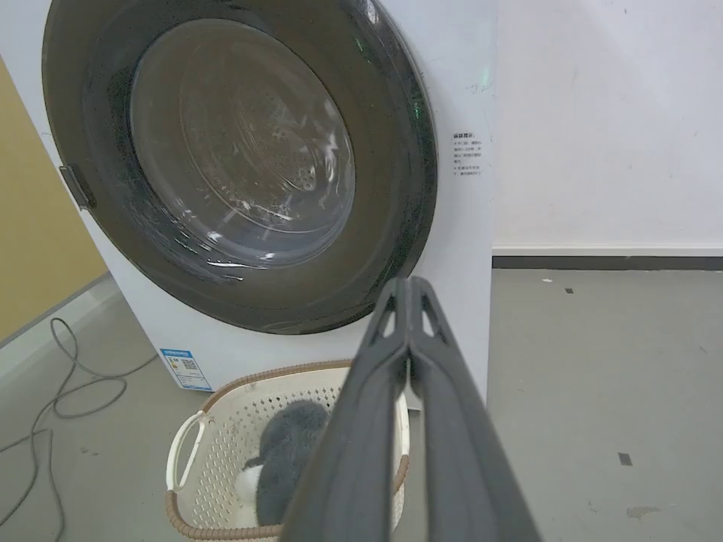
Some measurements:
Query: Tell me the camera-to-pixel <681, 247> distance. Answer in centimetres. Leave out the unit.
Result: 83.5
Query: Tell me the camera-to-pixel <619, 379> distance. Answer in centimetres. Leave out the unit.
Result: 64.6
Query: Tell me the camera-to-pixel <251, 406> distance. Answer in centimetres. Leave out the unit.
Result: 62.2
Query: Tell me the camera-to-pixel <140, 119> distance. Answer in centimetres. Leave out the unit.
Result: 49.5
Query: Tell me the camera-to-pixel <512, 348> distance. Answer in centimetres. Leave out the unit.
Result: 76.1
